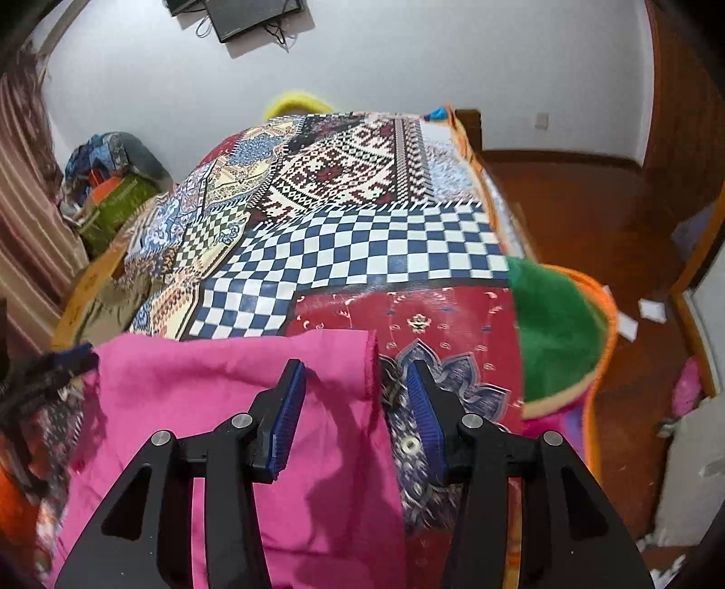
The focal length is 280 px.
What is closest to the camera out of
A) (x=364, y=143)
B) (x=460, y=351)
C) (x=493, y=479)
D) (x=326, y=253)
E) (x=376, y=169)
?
(x=493, y=479)

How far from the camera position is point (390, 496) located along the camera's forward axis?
4.98 inches

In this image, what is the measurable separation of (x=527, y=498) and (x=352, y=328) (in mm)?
153

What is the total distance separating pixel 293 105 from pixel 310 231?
47.27 inches

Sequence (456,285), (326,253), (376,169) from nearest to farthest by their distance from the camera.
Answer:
(456,285), (326,253), (376,169)

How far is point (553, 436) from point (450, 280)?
142 millimetres

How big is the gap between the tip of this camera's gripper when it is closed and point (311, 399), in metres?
0.032

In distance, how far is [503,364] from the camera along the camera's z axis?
15.7 cm

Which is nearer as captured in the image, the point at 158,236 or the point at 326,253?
the point at 326,253

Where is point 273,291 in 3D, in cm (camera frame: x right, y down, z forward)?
(-6.8, -0.7, 22.9)

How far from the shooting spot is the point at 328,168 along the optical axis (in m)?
0.343

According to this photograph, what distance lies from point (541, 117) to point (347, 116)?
4.050 ft

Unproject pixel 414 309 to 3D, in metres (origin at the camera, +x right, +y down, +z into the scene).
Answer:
(0.041, 0.007, 0.189)

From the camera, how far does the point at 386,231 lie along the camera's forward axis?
234mm

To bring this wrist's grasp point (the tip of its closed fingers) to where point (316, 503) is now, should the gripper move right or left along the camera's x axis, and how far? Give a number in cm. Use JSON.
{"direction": "left", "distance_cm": 2.1}

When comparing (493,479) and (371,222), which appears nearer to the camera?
(493,479)

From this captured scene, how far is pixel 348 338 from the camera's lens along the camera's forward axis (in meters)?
0.142

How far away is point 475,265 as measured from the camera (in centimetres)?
19.4

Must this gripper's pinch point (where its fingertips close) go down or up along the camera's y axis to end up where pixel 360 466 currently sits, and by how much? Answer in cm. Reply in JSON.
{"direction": "down", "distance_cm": 5.3}

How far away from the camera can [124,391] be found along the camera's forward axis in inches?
5.80

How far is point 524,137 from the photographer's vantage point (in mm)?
1120

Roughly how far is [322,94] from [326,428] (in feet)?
4.511

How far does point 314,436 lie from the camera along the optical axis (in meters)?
0.137

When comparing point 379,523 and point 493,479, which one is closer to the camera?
point 493,479

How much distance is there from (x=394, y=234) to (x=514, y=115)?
56.56 inches

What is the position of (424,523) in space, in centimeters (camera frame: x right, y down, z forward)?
(4.0, 12.6, 11.7)

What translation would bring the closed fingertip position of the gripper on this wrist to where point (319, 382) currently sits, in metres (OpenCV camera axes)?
(-0.019, 0.006, 0.009)
